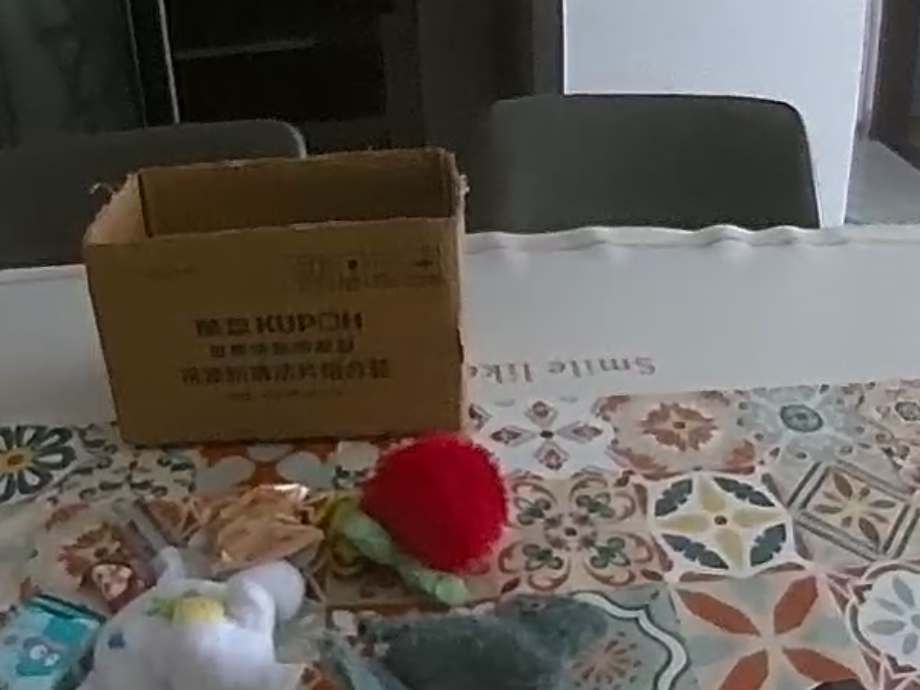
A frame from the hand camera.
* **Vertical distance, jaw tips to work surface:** 10.1 inches
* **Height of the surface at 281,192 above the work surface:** 5.0 inches
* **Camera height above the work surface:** 14.1 inches
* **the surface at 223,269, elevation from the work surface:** 5.3 inches
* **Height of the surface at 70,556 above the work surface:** 0.0 inches
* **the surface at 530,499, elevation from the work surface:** 0.0 inches
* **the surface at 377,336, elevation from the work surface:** 3.2 inches
